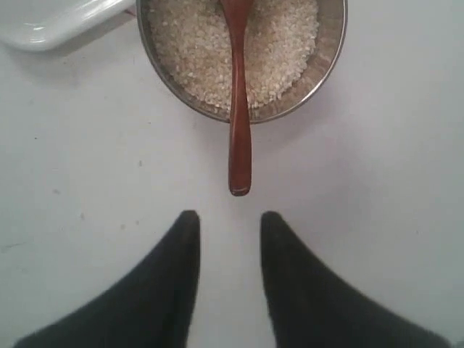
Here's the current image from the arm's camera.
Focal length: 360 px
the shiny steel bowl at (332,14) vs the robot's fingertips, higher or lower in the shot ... higher
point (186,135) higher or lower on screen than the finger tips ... higher
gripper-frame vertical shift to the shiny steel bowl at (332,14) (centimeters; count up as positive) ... 7.8
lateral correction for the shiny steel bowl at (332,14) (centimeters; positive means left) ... -7.5
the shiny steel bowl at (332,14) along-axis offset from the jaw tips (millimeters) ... 175
